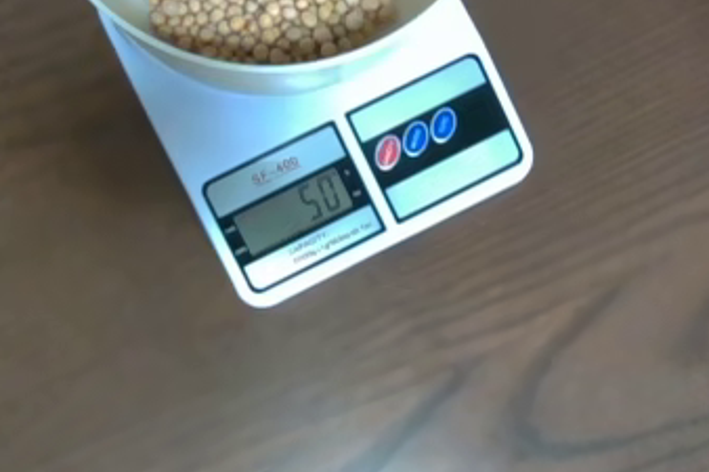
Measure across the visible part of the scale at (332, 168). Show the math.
Real size ≈ 15.0 cm
Edges: (175, 169), (470, 22)
Apparent size = √((470 - 175)² + (169 - 22)²) = 330 px
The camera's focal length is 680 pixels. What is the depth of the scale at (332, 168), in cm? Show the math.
Depth = focal length · real size / apparent size = 680 · 15.0 / 330 = 30.9 cm
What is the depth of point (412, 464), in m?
0.319
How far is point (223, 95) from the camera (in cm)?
30.6
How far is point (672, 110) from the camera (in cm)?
33.3
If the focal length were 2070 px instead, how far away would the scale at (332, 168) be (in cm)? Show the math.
Depth = focal length · real size / apparent size = 2070 · 15.0 / 330 = 94.1 cm
